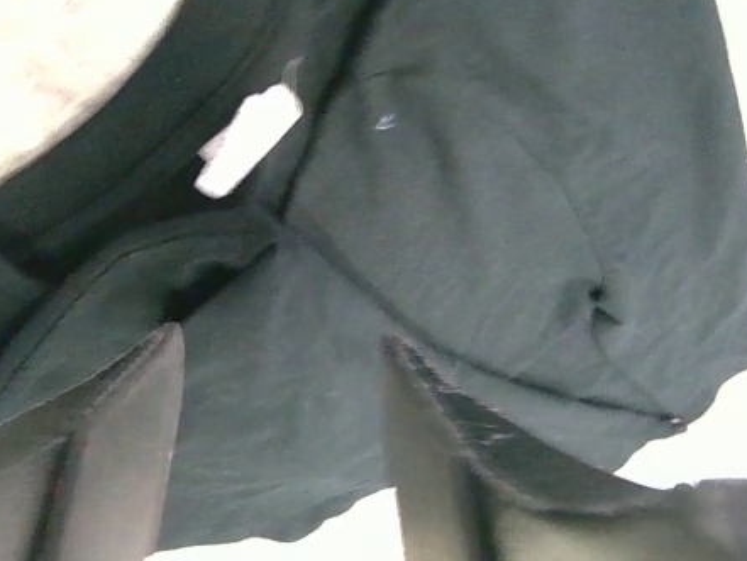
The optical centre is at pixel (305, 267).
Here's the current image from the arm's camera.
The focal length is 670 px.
**Question:** How is the small white label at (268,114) positioned relative to the camera? Give its x, y, z in millimetres, where the axes are x right, y up, z backward.
**Answer:** -10, 40, -173

